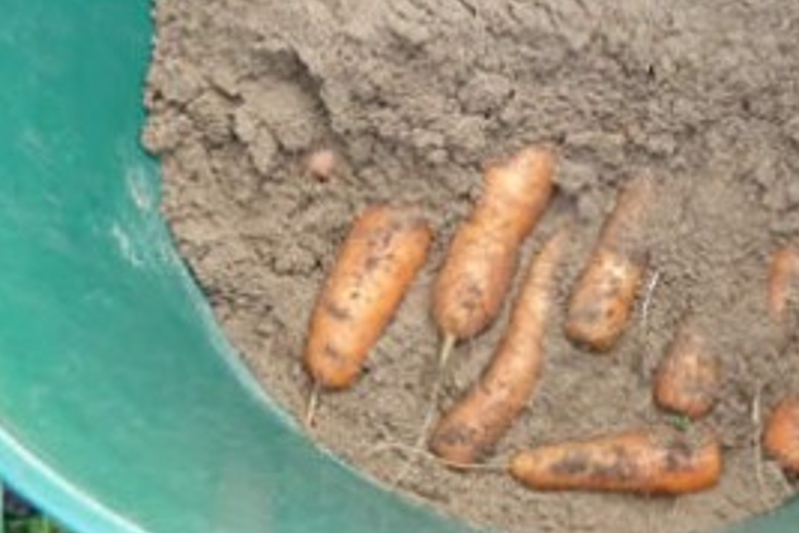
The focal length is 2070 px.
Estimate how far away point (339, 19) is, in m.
1.016
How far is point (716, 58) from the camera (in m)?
1.016
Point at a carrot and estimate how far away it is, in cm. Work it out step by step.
Location: (504, 369)
Edges: (459, 465), (564, 232)
Span in the image = √((564 − 459)² + (465 − 232)²) = 256 px
Real span ≈ 12.2 cm
Distance = focal length × real span ÷ span in the image = 2070 × 12.2 ÷ 256 = 98.6 cm
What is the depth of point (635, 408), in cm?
100.4
